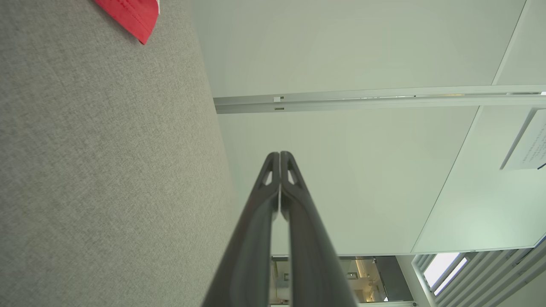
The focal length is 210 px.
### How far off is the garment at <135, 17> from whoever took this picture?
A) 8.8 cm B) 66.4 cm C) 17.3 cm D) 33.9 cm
C) 17.3 cm

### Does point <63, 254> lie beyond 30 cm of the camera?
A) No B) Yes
A) No

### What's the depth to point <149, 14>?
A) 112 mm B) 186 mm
B) 186 mm

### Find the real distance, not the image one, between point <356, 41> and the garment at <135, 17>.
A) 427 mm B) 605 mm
B) 605 mm

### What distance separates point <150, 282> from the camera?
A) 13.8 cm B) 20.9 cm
B) 20.9 cm

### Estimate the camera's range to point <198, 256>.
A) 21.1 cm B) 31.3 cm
B) 31.3 cm

